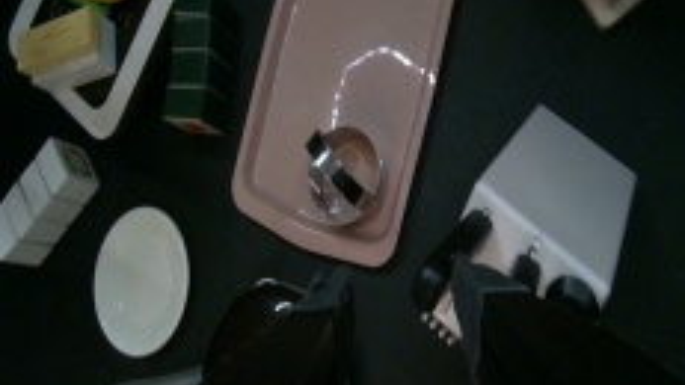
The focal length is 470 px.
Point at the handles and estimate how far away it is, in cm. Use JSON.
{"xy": [434, 276], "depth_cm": 17.2}
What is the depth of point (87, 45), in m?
0.399
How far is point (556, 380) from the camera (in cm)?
7.9
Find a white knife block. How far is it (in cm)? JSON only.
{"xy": [556, 205], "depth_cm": 22.5}
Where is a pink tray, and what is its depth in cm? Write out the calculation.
Pixel: (345, 45)
Endpoints: (261, 53), (431, 95)
Size in pixels = √((431 − 261)² + (95 − 53)²) = 175 px
Real size ≈ 14.7 cm
Distance from the camera = focal length × real size ÷ size in pixels = 470 × 14.7 ÷ 175 = 39.5 cm
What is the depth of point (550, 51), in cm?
35.2
